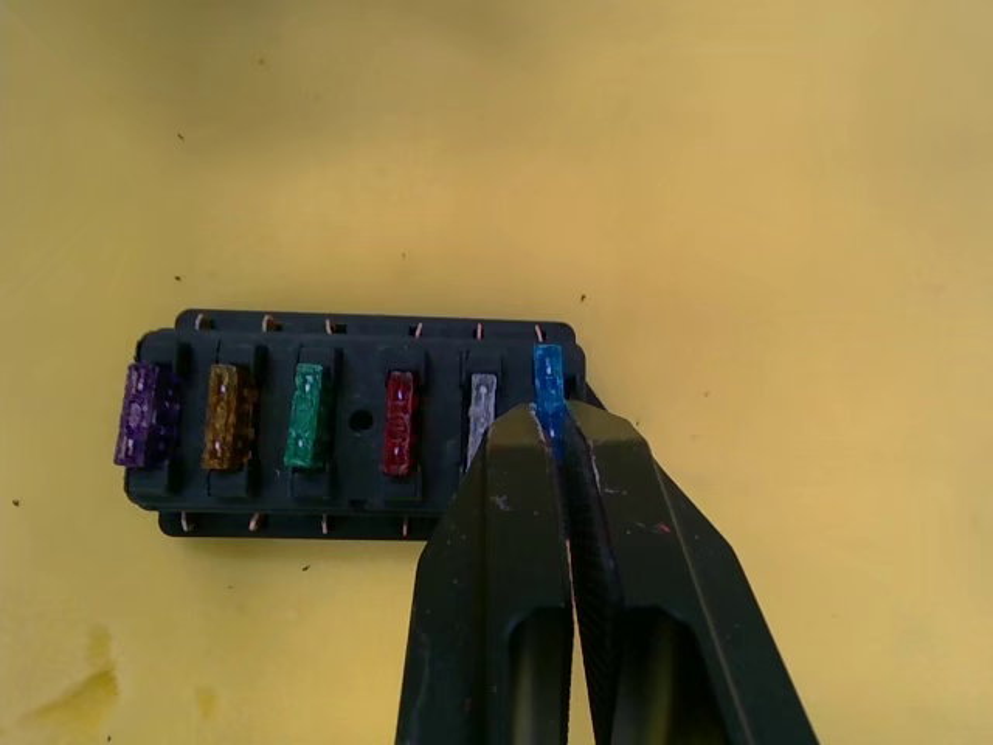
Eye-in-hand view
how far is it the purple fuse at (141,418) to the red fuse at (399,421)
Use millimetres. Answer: Approximately 50 millimetres.
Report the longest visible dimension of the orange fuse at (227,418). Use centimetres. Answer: Approximately 2.1 centimetres.
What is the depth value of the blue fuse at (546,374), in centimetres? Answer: Approximately 11.2 centimetres.
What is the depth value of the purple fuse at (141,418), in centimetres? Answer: Approximately 11.8 centimetres.
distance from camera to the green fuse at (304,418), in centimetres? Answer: Approximately 12.0 centimetres.
